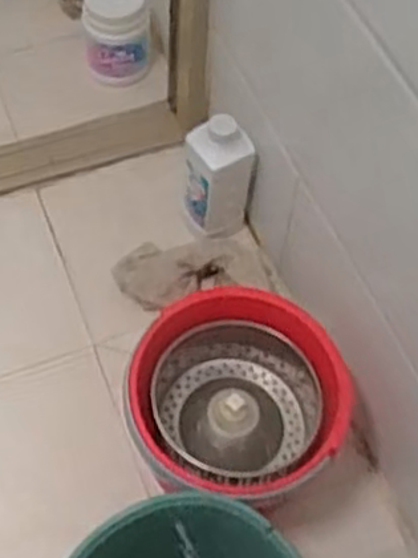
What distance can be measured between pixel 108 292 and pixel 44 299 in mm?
91

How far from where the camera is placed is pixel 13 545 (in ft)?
3.56

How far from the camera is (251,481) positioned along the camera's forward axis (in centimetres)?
95.6

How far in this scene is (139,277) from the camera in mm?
1221

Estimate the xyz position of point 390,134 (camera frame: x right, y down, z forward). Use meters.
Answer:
(0.226, -0.180, 1.092)

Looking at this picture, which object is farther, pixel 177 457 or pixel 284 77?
pixel 284 77

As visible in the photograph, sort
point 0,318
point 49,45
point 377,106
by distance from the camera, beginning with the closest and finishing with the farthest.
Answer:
1. point 377,106
2. point 0,318
3. point 49,45

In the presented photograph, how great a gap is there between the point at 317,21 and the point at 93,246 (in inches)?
17.71

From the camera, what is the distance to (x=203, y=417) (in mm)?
1043

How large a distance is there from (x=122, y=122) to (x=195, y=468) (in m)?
0.62

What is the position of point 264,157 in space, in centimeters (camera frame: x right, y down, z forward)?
(7.8, -16.9, 122.1)

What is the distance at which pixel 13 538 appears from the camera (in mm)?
1090

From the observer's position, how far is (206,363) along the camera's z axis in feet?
3.64

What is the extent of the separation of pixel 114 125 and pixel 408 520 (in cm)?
72.1

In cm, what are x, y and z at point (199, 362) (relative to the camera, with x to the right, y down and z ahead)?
(-1.2, 10.2, 111.4)

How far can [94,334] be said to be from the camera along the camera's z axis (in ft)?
4.02

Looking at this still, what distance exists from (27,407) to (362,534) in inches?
17.85

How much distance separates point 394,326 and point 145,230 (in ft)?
1.26

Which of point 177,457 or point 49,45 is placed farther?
point 49,45

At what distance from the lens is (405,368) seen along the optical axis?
1119 millimetres

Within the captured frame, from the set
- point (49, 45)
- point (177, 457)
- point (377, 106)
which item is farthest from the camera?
point (49, 45)
